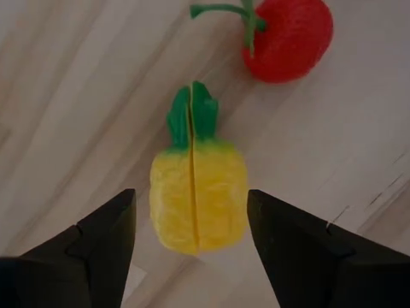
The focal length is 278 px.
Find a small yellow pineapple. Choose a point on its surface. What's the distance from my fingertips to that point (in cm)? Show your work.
Where the fingertips would meet: pixel (193, 205), depth ≈ 11.0 cm
Small yellow pineapple: pixel (197, 192), depth ≈ 11.7 cm
Forward = object depth - fingertip depth = 11.7 - 11.0 = 0.7 cm
Right of the fingertips ≈ 0.3 cm
Down from the fingertips ≈ -0.4 cm
Total distance = √(forward² + right² + down²) = √(0.7² + 0.3² + (-0.4)²) = 0.9 cm
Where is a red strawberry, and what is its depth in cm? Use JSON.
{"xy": [288, 38], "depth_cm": 11.5}
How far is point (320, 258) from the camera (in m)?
0.064
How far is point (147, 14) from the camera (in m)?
0.140
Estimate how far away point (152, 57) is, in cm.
14.5
